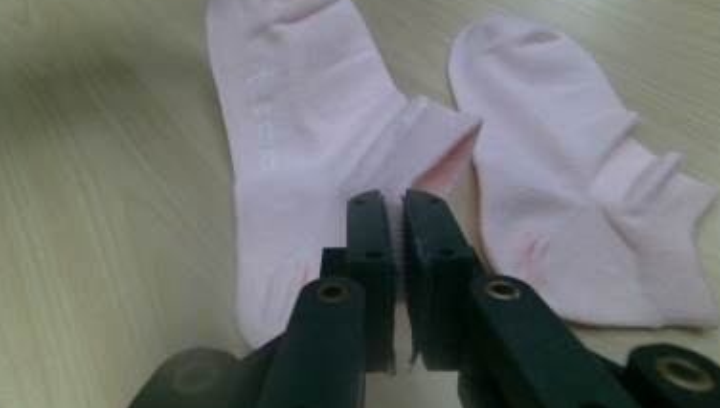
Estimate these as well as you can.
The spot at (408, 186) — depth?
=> Measured from the camera, the spot at (408, 186) is 0.113 metres away.
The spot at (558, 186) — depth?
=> Measured from the camera, the spot at (558, 186) is 0.175 metres away.
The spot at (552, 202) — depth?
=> Measured from the camera, the spot at (552, 202) is 0.170 metres away.
